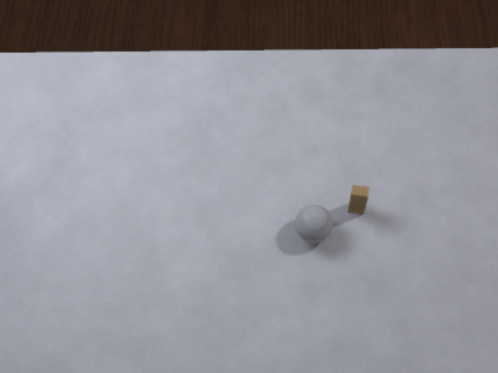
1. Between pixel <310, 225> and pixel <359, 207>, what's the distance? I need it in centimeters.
7.6
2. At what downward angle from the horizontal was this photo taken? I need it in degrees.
63
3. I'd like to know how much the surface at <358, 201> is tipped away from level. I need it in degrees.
89
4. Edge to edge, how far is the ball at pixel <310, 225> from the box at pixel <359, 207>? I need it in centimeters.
2.8
